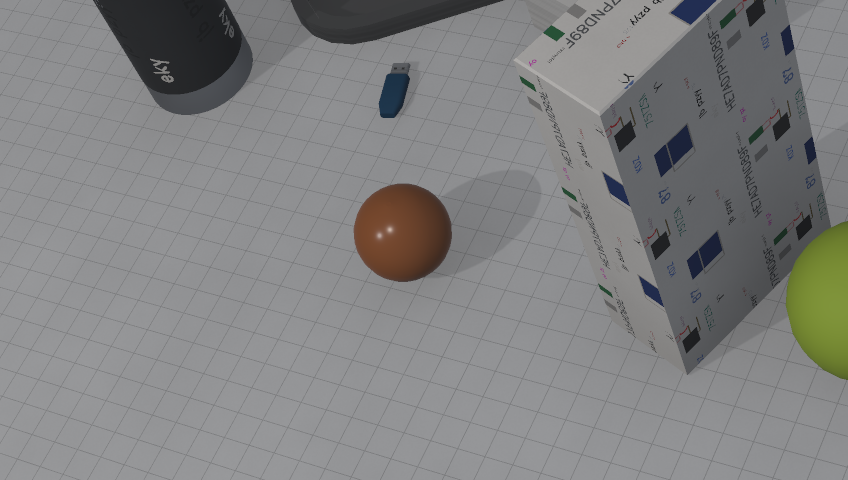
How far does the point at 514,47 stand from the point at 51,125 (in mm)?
221

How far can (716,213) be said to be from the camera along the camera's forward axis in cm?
71.7

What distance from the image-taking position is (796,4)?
85.3 centimetres

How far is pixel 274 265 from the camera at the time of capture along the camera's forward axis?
0.851 meters

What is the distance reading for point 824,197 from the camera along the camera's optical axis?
2.510 feet

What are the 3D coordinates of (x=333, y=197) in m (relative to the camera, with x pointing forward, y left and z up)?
(0.863, 0.039, 0.018)

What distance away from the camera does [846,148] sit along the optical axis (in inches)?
31.63

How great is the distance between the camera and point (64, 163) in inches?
36.17

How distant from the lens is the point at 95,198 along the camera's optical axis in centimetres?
90.1

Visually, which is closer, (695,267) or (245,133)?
(695,267)

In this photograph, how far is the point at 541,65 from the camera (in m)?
0.655

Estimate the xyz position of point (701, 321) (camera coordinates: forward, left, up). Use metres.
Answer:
(0.750, -0.103, -0.030)

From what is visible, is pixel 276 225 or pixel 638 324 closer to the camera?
pixel 638 324

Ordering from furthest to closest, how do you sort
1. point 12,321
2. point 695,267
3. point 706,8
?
1. point 12,321
2. point 695,267
3. point 706,8

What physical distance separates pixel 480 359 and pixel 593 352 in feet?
0.149

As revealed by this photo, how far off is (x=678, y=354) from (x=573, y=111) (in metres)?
0.139

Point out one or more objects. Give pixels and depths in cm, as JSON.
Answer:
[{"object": "box", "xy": [679, 158], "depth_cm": 68.2}, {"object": "plug", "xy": [394, 90], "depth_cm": 88.1}]

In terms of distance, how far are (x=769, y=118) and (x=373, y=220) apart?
0.172 metres
